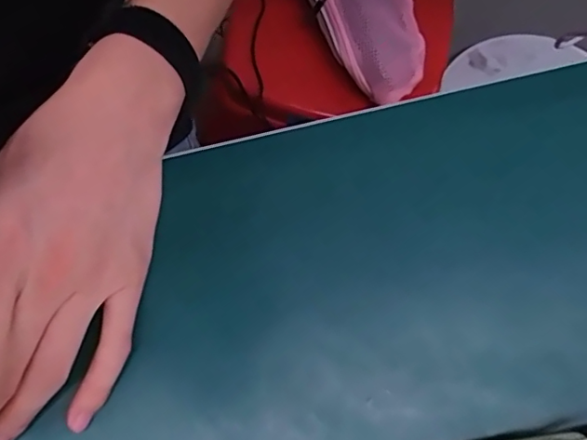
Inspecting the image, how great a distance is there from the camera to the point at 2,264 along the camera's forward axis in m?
0.227

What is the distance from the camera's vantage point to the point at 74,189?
0.245 m

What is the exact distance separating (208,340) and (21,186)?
12.0 centimetres

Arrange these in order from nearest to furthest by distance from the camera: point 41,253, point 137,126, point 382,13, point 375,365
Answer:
point 41,253
point 137,126
point 375,365
point 382,13

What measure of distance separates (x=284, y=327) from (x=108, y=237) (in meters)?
0.103

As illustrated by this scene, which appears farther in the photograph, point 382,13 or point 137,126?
point 382,13

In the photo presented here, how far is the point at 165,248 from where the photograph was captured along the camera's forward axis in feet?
0.948

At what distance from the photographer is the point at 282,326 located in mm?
297

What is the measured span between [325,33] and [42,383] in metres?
0.505

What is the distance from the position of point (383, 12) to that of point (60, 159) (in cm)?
48.0

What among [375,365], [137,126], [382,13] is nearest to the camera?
[137,126]

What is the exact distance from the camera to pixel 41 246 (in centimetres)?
23.5

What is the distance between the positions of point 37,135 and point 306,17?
0.469 metres

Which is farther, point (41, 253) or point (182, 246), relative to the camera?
point (182, 246)

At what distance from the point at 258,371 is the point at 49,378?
100 millimetres

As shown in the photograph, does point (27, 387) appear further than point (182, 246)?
No

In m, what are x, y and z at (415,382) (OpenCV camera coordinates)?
(0.058, 0.079, 0.295)

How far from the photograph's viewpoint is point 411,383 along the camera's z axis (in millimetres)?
294

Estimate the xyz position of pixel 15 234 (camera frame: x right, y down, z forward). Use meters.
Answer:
(-0.123, 0.007, 0.230)

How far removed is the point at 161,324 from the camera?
0.282m

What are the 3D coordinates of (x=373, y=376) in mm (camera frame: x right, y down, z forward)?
(37, 77, 295)

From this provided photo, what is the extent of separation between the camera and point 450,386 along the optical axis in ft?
0.964

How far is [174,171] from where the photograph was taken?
11.76 inches
